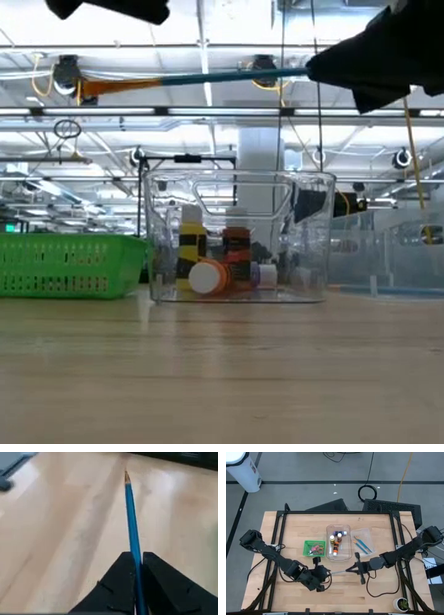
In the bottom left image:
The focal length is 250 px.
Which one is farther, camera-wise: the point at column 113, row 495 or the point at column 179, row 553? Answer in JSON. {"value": "point at column 113, row 495"}
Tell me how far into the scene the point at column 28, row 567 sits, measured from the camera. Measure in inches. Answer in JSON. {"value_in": 11.5}
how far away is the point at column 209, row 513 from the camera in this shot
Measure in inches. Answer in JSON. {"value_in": 16.6}
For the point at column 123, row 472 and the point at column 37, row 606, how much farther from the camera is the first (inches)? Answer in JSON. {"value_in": 9.3}
